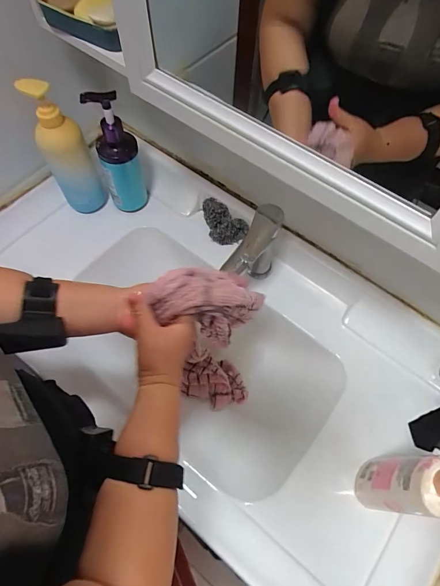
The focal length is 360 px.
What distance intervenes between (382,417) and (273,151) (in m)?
0.463

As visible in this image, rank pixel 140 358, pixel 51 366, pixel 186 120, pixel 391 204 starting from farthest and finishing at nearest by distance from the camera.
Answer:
pixel 51 366, pixel 186 120, pixel 140 358, pixel 391 204

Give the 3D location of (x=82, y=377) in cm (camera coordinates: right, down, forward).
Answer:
(-22.3, 13.7, 58.0)

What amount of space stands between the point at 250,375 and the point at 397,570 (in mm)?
355

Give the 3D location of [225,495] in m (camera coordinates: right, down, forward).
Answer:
(0.008, 0.295, 0.521)

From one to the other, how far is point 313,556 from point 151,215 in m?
0.635

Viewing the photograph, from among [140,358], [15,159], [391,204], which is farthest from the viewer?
[15,159]

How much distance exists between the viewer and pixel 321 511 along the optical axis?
20.62 inches

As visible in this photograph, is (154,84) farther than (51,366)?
No

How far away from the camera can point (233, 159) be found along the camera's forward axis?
628mm

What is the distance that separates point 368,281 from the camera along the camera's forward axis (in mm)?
620

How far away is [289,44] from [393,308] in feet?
1.571

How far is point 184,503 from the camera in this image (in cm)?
50.2

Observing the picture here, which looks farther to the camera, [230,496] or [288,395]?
[288,395]

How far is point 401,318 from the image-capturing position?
608mm

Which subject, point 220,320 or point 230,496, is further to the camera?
point 230,496

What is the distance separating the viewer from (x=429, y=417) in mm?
564

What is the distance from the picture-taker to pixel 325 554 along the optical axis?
1.617 ft

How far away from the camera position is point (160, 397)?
376 mm

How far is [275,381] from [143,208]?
0.433 metres

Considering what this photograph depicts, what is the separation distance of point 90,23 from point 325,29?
372 millimetres

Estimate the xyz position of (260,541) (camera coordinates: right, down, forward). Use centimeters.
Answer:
(5.4, 33.9, 48.6)

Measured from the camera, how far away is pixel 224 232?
68.6cm
